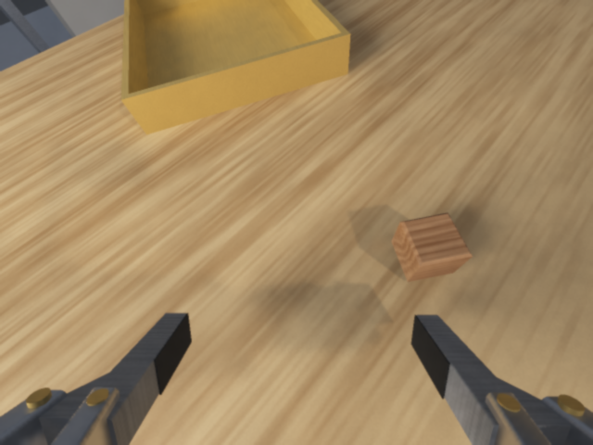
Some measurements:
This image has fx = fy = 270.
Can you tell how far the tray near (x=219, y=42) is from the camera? 27.5 centimeters
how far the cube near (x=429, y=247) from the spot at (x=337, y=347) 6.1 centimeters
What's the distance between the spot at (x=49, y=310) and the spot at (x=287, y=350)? 13.3 centimeters
